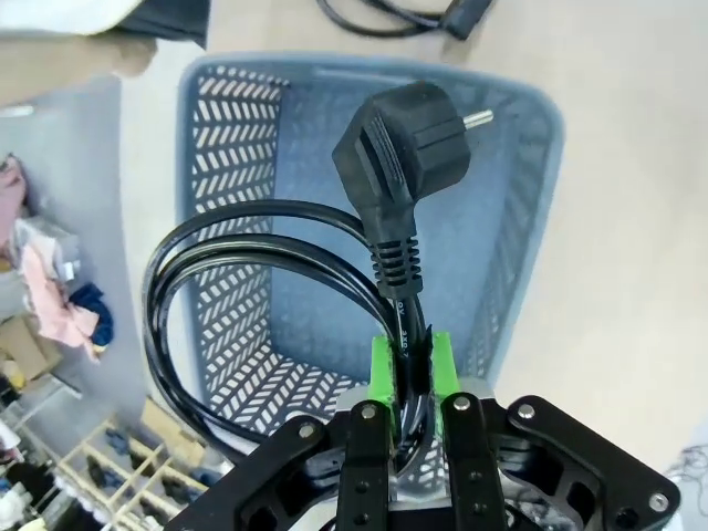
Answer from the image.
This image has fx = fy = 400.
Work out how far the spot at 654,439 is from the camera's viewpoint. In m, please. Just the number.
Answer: 0.335
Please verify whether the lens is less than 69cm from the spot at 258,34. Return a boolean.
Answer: True
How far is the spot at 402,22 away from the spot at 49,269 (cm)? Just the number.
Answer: 219.7
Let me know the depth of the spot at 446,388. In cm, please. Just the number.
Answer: 11.6
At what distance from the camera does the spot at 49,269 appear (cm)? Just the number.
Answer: 169.9
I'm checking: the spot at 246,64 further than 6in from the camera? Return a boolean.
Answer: True
